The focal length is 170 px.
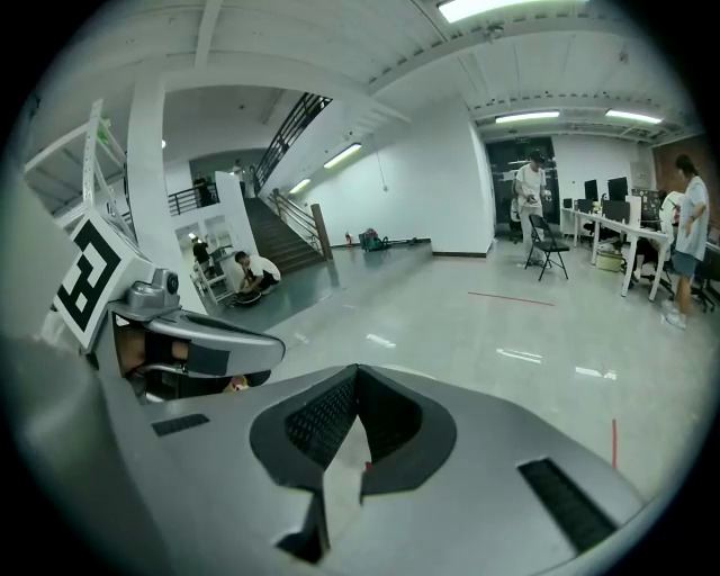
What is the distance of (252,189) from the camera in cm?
536.7

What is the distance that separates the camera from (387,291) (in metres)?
2.160

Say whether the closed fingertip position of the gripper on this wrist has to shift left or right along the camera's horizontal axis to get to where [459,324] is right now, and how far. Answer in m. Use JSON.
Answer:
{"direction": "right", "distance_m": 0.828}

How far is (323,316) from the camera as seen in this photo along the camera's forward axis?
168.4 centimetres

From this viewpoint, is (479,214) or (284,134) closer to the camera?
(479,214)

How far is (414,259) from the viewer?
272.7 cm

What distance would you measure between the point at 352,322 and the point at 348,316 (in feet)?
0.434

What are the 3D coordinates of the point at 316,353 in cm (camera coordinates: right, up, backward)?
(-36.6, -57.9, -135.3)

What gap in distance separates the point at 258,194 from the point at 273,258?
3908 mm

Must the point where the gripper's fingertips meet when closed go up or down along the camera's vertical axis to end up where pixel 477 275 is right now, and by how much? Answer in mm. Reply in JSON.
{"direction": "up", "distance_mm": 188}

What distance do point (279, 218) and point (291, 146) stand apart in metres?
2.063

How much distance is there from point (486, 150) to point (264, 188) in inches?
256.61

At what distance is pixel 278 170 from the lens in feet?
12.669

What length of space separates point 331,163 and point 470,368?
437.6 cm

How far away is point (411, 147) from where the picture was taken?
2.583 metres

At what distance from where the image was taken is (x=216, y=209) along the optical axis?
431.5 cm

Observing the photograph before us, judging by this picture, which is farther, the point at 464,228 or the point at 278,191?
the point at 278,191

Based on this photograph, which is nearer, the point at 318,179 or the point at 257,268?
the point at 257,268

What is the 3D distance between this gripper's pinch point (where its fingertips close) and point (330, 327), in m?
1.641

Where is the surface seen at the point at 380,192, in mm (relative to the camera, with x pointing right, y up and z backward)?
(457, 2042, -3476)

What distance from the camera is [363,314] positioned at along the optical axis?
5.866 ft

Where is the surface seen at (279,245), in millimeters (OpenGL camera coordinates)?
(-1848, 906, -3642)

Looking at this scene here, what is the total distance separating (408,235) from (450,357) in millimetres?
2888

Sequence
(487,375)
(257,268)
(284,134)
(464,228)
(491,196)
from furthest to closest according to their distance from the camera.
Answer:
(284,134) > (491,196) > (464,228) > (257,268) > (487,375)

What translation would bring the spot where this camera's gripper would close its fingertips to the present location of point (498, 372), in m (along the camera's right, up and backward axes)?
(0.828, -0.466, -0.668)

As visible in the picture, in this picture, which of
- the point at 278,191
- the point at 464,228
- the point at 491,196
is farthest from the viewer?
the point at 278,191

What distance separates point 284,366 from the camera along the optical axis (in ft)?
4.181
